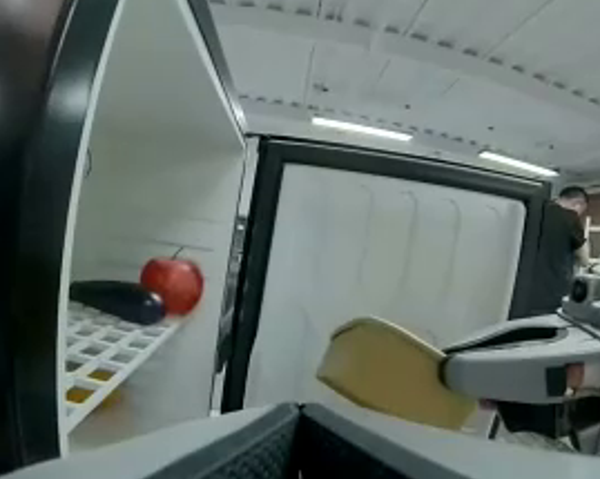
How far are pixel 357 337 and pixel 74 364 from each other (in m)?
0.229

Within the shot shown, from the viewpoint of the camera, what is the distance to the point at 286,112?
4812 millimetres

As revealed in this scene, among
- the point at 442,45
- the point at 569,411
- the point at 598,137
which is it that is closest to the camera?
the point at 569,411

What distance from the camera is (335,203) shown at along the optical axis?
45.2cm

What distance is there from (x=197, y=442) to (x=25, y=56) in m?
0.115

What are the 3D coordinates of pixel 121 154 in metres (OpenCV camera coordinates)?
(-0.250, -0.120, 0.434)

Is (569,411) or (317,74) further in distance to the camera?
(317,74)

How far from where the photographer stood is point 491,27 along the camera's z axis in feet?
7.555

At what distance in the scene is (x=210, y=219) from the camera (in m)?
0.455

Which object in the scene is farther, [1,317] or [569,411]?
[569,411]

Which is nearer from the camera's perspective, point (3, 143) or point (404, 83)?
point (3, 143)

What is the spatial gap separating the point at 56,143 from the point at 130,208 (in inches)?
15.33

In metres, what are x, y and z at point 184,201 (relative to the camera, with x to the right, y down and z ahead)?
(-0.160, -0.053, 0.449)

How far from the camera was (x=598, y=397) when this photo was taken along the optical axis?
176 mm

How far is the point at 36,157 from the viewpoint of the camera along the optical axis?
7.7cm

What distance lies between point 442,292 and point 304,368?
219 mm

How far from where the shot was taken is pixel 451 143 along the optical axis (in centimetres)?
460.4

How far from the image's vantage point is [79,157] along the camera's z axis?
98mm

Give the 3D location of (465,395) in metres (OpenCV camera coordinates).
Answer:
(0.105, 0.099, 0.191)

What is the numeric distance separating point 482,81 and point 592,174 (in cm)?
287.4

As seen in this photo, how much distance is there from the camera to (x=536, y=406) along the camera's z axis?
0.208 meters

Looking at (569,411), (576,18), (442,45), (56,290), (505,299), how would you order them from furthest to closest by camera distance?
(442,45) → (576,18) → (505,299) → (569,411) → (56,290)

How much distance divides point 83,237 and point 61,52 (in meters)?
0.425
